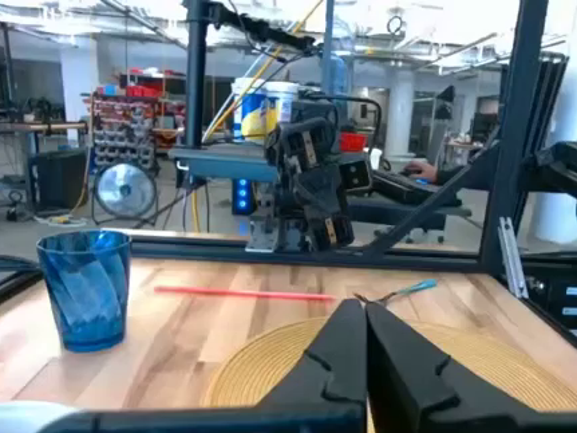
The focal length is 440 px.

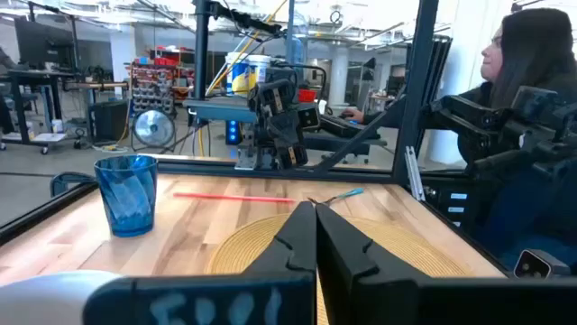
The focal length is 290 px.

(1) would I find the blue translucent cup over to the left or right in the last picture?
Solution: left
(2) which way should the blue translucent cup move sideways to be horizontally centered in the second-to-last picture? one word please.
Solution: right
